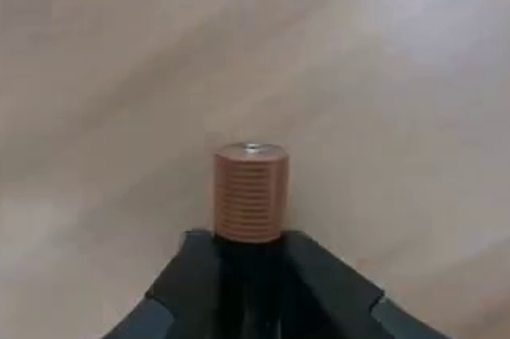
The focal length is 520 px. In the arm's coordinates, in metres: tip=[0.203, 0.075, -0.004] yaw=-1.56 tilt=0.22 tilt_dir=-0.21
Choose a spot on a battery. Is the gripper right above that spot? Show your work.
Battery: at (251, 189)
Where the gripper would land: (255, 257)
Error right in the picture ≈ -0.003 m
Error up in the picture ≈ 0.017 m
Picture right, in the arm's axes = (cos(yaw), sin(yaw)) = (cos(-1.56), sin(-1.56)) = (0.011, -1.000)
Picture up, in the arm's axes = (-sin(yaw), cos(yaw)) = (1.000, 0.011)
Move = error right · picture right + error up · picture up = -0.003 · (0.011, -1.000) + 0.017 · (1.000, 0.011) = (0.017, 0.003) m
Goal = tip + move = (0.203, 0.075) + (0.017, 0.003) = (0.220, 0.078) m
Length of the move = √(0.017² + 0.003²) = 0.017 m
Lined up (within 0.02 m)? 0.017 < 0.02, so yes
